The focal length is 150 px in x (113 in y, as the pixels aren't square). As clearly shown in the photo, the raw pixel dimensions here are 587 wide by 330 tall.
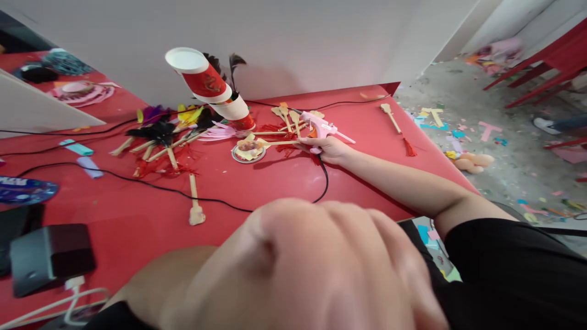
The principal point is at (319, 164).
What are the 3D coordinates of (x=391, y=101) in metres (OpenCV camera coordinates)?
(0.249, -0.289, 0.518)

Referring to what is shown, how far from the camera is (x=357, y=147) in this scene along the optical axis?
435 mm

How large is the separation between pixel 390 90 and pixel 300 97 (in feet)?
2.34

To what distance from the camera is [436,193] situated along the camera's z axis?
11.11 inches

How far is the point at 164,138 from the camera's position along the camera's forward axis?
0.42 metres

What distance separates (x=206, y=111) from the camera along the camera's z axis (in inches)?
16.83

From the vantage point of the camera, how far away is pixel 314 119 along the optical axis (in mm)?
357

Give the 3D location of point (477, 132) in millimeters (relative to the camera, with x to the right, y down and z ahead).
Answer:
(1511, -403, 1429)

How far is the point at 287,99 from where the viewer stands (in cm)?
52.7

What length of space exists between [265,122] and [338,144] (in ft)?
0.89

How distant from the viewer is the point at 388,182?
316 millimetres

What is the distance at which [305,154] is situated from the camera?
0.41m

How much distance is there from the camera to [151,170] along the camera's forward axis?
0.39 m

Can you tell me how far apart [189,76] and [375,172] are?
1.331ft

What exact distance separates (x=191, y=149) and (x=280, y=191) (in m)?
0.31

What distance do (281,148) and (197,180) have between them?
0.766 ft

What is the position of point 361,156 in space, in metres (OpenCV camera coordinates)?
(0.093, -0.021, 0.329)
